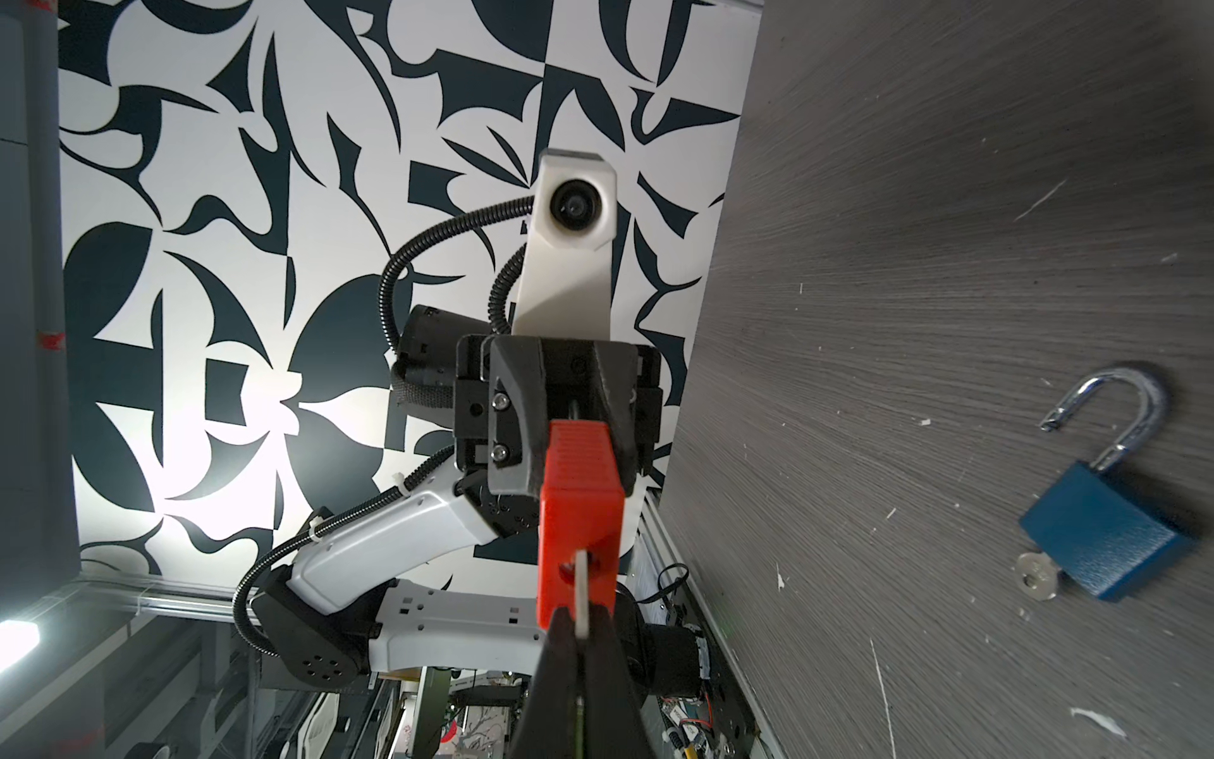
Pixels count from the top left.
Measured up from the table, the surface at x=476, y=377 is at 0.261 meters.
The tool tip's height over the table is 0.217 meters.
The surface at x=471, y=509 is 0.263 meters above the table.
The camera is 0.235 meters above the table.
